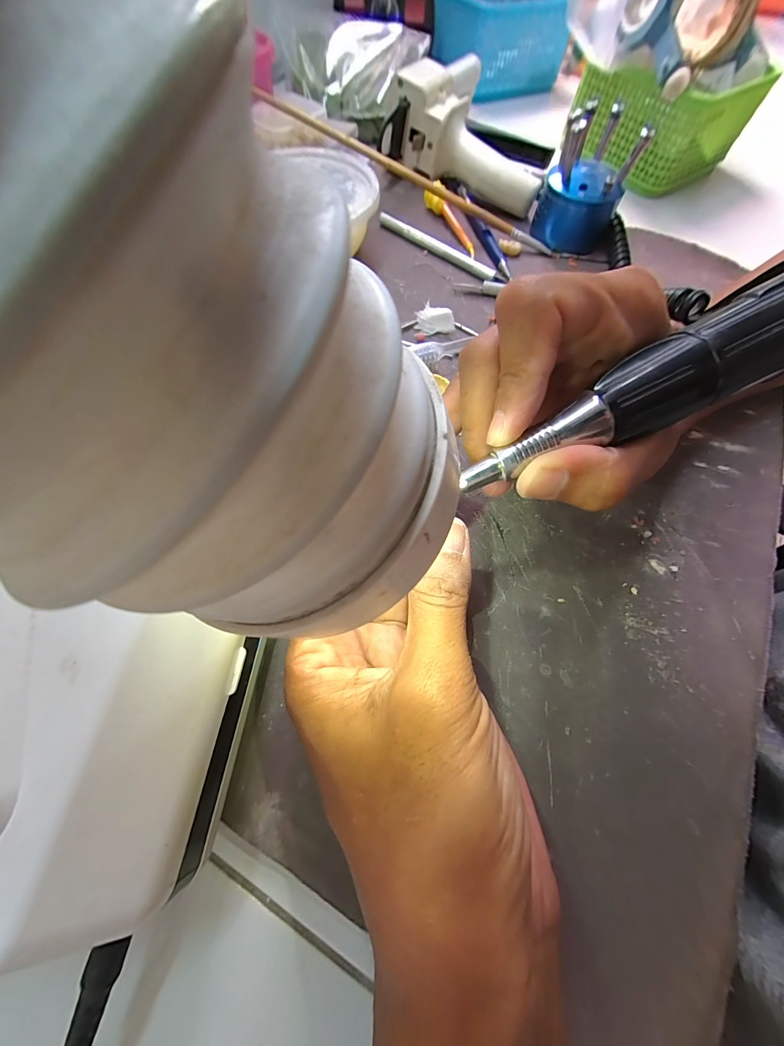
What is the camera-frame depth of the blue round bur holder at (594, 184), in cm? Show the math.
Edge pixels: (623, 102), (548, 250)
True span across the line of sight ≈ 12.9 cm
Span in the image = √((623 - 548)² + (250 - 102)²) = 166 px
Focal length ≈ 340 px
Depth = focal length · true span / span in the image = 340 · 12.9 / 166 = 26.4 cm
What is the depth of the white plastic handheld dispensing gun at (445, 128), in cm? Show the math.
Edge pixels: (389, 112), (541, 180)
True span across the line of sight ≈ 14.5 cm
Span in the image = √((541 - 389)² + (180 - 112)²) = 167 px
Depth = focal length · true span / span in the image = 340 · 14.5 / 167 = 29.5 cm
